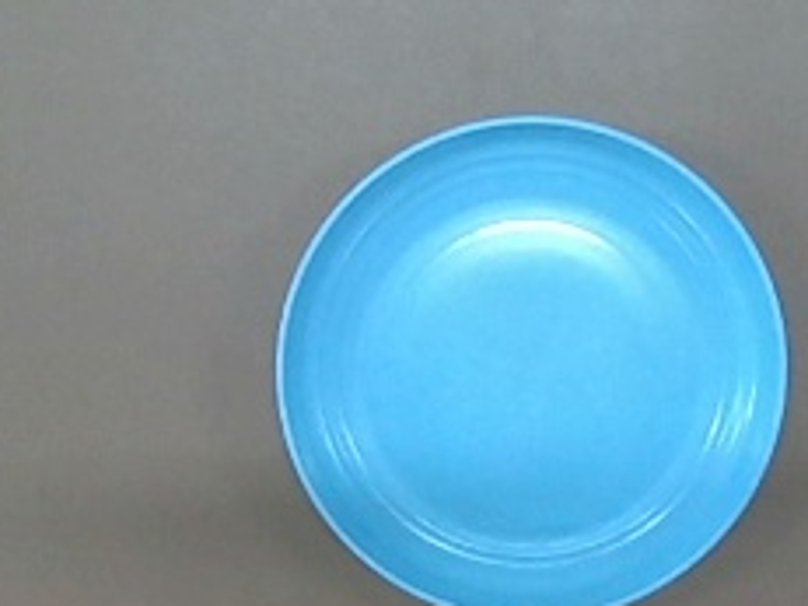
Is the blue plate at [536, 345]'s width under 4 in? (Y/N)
N

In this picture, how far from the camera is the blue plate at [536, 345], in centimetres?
54.2 cm

